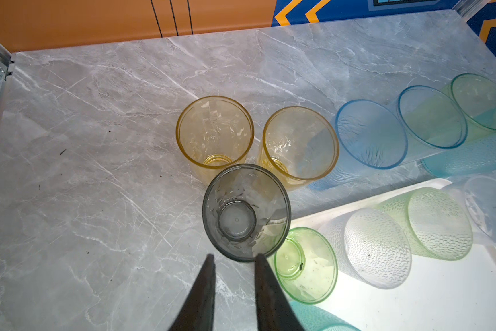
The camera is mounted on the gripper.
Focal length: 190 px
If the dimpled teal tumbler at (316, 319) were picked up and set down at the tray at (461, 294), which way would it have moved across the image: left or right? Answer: Right
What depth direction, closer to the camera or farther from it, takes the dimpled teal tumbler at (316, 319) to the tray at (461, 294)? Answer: Farther
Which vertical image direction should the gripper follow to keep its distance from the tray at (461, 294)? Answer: Up
